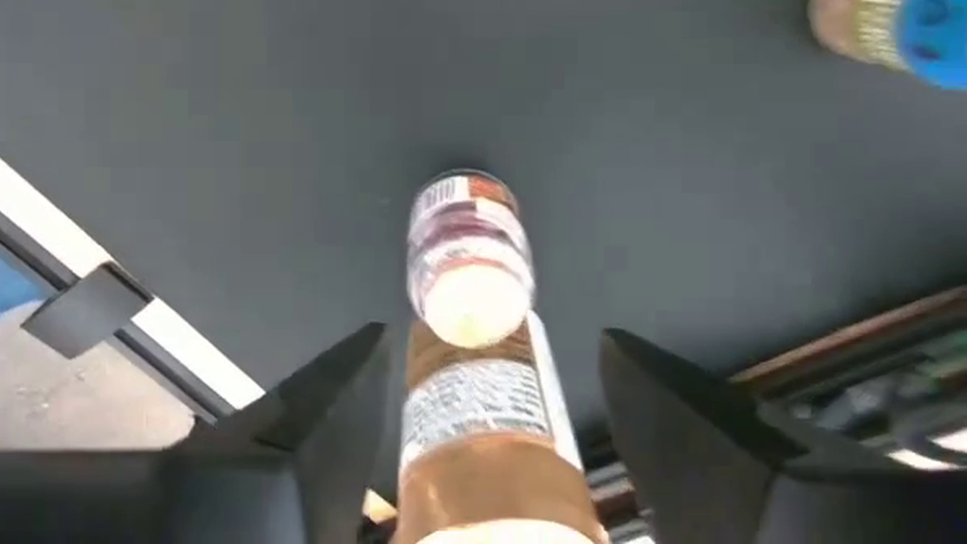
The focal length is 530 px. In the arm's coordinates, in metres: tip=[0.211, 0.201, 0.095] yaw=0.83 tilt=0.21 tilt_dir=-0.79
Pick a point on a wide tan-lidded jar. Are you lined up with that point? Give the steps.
Wide tan-lidded jar: pixel (481, 423)
Going straight down, the gripper lands at: (482, 154)
Offset right in the image ≈ -0.002 m
Offset up in the image ≈ -0.042 m
Image right, in the arm's axes = (cos(yaw), sin(yaw)) = (cos(0.83), sin(0.83)) = (0.675, 0.738)
Image up, in the arm's axes = (-sin(yaw), cos(yaw)) = (-0.738, 0.675)
Move = offset right × image right + offset up × image up = -0.002 × (0.675, 0.738) + (-0.042) × (-0.738, 0.675) = (0.030, -0.030) m
Target = tip + move = (0.211, 0.201) + (0.030, -0.030) = (0.241, 0.171) m
Length of the move = √(0.030² + (-0.030)²) = 0.042 m
Lined up (within 0.02 m)? 0.042 ≥ 0.02, so no
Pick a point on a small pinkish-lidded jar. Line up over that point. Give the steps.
Small pinkish-lidded jar: pixel (472, 263)
Going straight down, the gripper lands at: (482, 154)
Offset right in the image ≈ -0.005 m
Offset up in the image ≈ -0.011 m
Image right, in the arm's axes = (cos(yaw), sin(yaw)) = (cos(0.83), sin(0.83)) = (0.675, 0.738)
Image up, in the arm's axes = (-sin(yaw), cos(yaw)) = (-0.738, 0.675)
Move = offset right × image right + offset up × image up = -0.005 × (0.675, 0.738) + (-0.011) × (-0.738, 0.675) = (0.005, -0.011) m
Target = tip + move = (0.211, 0.201) + (0.005, -0.011) = (0.216, 0.190) m
Length of the move = √(0.005² + (-0.011)²) = 0.012 m
Lined up already (within 0.02 m)? 0.012 < 0.02, so yes
